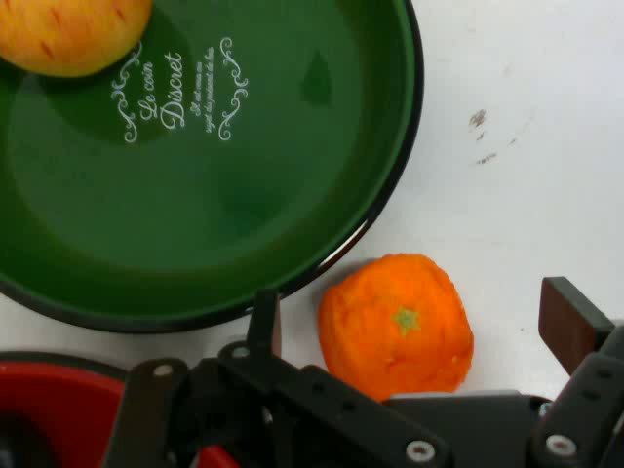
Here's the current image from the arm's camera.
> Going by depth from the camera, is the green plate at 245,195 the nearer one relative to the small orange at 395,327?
no
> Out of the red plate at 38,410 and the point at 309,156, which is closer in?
the red plate at 38,410
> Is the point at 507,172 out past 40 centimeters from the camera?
no
